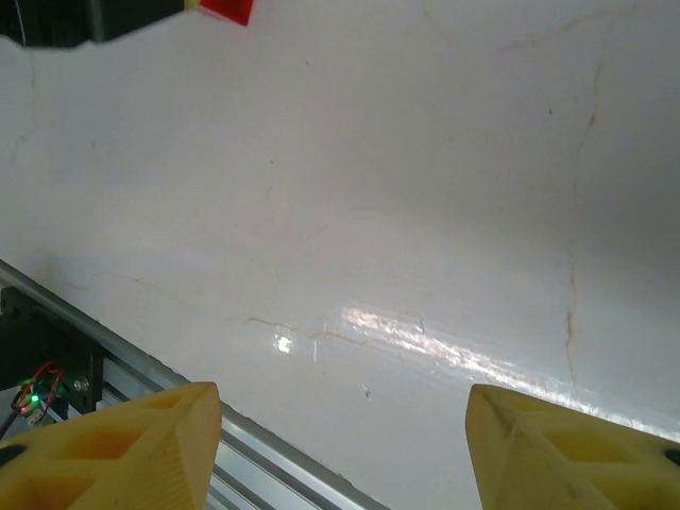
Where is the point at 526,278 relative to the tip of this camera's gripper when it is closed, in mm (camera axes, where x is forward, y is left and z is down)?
(70, -73, -24)

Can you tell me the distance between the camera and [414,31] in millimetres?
180

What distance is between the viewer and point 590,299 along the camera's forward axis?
15.2 centimetres

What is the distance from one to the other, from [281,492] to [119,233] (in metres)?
0.225

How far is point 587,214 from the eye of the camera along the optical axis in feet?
0.492

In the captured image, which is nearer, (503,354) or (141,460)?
(141,460)

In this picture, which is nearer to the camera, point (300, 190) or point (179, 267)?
point (300, 190)

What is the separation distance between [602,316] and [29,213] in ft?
1.630

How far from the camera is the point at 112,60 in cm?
31.2

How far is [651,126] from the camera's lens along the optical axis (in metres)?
0.137

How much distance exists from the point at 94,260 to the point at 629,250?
0.375m

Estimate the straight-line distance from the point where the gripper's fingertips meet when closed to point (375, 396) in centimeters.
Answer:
12.1

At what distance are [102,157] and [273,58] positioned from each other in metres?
0.189

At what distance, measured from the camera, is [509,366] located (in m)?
0.170

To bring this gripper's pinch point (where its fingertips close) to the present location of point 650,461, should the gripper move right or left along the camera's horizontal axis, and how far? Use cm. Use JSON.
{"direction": "right", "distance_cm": 4.5}

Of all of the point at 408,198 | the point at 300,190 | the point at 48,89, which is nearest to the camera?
the point at 408,198

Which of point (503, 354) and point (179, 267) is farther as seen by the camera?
point (179, 267)

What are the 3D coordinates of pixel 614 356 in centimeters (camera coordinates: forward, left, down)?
(14.9, -10.0, 3.7)

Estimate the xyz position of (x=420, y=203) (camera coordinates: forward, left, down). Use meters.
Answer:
(0.185, -0.036, -0.023)

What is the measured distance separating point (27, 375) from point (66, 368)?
0.036 m

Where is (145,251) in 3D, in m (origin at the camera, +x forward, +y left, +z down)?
(0.310, 0.144, -0.003)

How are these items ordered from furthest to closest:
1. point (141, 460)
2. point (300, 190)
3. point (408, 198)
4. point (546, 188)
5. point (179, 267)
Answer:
point (179, 267), point (300, 190), point (408, 198), point (546, 188), point (141, 460)

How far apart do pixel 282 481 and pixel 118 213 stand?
0.232 m

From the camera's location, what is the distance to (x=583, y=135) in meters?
0.148

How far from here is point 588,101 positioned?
0.481 ft

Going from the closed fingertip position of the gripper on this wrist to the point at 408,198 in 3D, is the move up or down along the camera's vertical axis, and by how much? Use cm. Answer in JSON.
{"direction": "up", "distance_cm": 5.9}

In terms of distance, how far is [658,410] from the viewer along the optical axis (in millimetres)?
143
